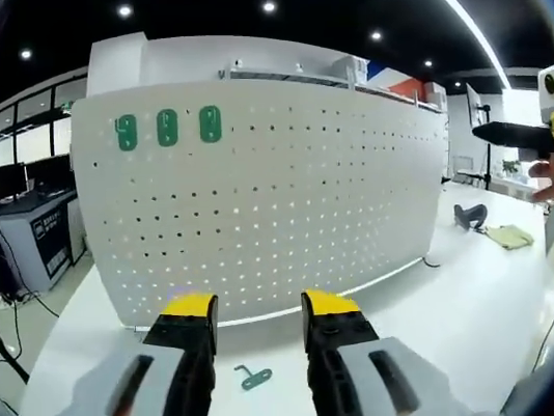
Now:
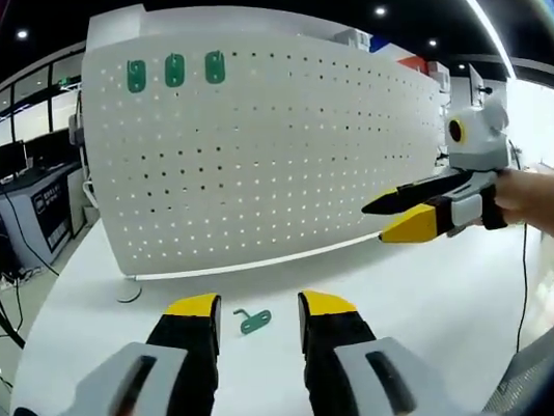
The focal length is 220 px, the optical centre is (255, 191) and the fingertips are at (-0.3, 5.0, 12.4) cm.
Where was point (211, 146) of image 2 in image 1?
[208, 210]
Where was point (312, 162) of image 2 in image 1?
[314, 220]
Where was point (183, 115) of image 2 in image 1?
[177, 177]
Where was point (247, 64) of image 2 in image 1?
[244, 120]
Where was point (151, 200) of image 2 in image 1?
[149, 261]
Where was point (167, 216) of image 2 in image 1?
[165, 276]
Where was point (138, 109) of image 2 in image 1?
[130, 169]
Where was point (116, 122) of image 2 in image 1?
[108, 182]
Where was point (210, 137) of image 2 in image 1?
[206, 200]
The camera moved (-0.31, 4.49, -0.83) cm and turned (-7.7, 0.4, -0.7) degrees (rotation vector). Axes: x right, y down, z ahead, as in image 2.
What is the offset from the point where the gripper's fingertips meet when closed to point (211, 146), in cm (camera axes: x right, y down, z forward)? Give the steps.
In image 1: (208, 210)
Lens distortion: small
Corrected for the turn = (208, 210) rotated by (7.7, -0.4, 0.7) degrees = (206, 180)
Shift in y = 180 - 146 = 34 px
Pixels from centre = 180 - 191 = -11 px
Depth = (focal length × move down - pixels from centre × move ahead) / shift = (220 × 4.49 - (-11) × (-0.83)) / 34 = (987.8 - 9.13) / 34 = 978.67 / 34 = 28.8 cm
Right of the camera ≈ -6.0 cm
Down from the camera ≈ -6.0 cm
Offset = (right, down, depth) - fingertips = (-6.0, -6.0, 28.8) - (-0.3, 5.0, 12.4) = (-5.7, -11.0, 16.4) cm
Would the fingertips close on that exact spot? no
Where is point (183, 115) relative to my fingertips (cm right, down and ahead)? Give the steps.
In image 1: (177, 177)
Lens distortion: too large to triangulate
Estimated depth ≈ 25.9 cm
Right of the camera ≈ -9.3 cm
Down from the camera ≈ -9.7 cm
Offset = (right, down, depth) - fingertips = (-9.3, -9.7, 25.9) - (-0.3, 5.0, 12.4) = (-9.0, -14.7, 13.5) cm
Would the fingertips close on that exact spot? no
